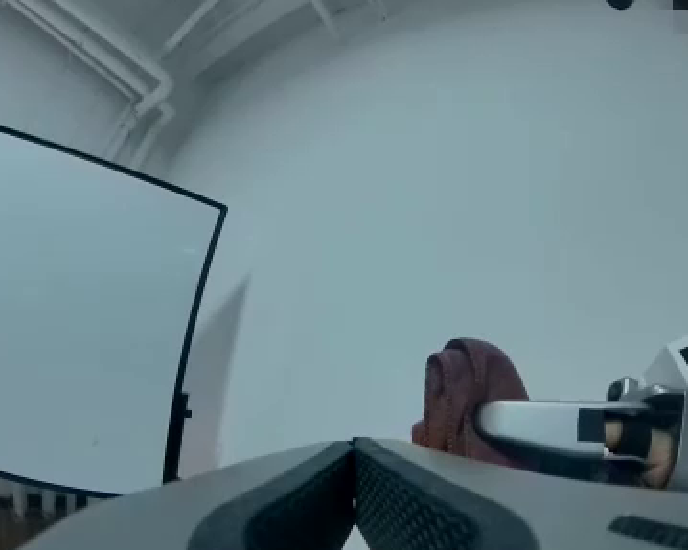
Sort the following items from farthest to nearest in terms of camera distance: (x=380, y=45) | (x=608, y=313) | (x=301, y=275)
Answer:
1. (x=380, y=45)
2. (x=301, y=275)
3. (x=608, y=313)

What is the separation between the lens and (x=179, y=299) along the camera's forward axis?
782mm

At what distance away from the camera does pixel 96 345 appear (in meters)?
0.628

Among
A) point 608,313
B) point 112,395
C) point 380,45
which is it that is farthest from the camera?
point 380,45

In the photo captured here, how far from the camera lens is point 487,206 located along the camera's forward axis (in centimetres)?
70.9

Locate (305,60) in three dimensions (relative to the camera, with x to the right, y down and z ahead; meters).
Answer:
(-0.238, -1.332, 1.583)

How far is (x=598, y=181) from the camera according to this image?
1.881 feet

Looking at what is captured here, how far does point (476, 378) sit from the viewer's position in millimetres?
170

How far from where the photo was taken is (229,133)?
65.98 inches

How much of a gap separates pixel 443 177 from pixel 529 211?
0.266 m

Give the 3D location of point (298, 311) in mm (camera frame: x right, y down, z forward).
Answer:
(-144, 113, 892)

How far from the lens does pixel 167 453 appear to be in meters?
0.663

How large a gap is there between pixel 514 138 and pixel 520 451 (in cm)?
86.9

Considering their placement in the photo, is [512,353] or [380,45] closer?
[512,353]

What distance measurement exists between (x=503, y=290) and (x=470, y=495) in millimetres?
649

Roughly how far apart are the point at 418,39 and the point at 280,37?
1.412m

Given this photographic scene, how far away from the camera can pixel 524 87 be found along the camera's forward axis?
77.5 cm

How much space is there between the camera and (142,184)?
76.8 centimetres

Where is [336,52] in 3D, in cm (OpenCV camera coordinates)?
(-4.7, -125.9, 143.5)

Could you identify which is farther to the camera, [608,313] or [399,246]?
[399,246]

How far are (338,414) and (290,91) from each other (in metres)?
1.639

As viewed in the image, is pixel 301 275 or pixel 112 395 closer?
pixel 112 395

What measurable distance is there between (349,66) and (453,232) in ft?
3.700
